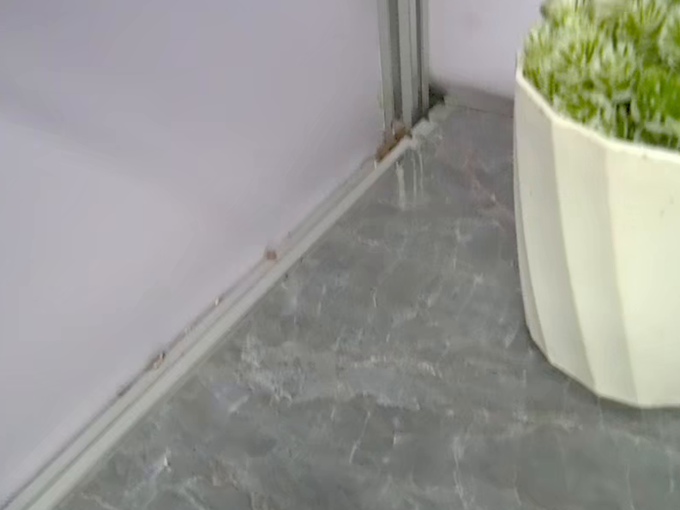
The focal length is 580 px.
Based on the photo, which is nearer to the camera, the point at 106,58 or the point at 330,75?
the point at 106,58

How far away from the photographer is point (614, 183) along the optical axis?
177 millimetres

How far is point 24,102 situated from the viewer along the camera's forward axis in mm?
263

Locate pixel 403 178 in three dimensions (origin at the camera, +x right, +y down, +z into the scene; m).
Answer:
(0.045, -0.047, 0.401)

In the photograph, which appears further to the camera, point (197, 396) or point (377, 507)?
point (197, 396)

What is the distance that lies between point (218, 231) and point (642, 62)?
26.0 centimetres

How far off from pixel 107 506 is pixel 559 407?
0.200 meters

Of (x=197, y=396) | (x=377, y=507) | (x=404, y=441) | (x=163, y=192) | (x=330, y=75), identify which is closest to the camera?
(x=377, y=507)

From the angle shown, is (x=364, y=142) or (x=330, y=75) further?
(x=364, y=142)

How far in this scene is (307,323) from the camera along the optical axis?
1.011 feet

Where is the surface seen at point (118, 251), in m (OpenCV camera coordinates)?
(-0.116, 0.000, 0.317)

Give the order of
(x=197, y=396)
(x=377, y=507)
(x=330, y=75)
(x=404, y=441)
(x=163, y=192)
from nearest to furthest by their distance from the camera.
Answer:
(x=377, y=507) < (x=404, y=441) < (x=197, y=396) < (x=163, y=192) < (x=330, y=75)

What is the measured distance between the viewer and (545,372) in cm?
26.2

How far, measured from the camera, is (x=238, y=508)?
233mm

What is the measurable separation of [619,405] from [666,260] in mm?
90

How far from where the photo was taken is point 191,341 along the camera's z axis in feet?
1.021

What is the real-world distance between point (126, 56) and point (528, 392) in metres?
0.244

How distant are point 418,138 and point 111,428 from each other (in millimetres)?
282

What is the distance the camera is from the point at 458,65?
482 mm

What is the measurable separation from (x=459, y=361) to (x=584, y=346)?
0.064 meters

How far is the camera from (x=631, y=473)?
0.219m

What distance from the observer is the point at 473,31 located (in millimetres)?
462

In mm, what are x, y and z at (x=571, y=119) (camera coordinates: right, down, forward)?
(74, -39, 185)
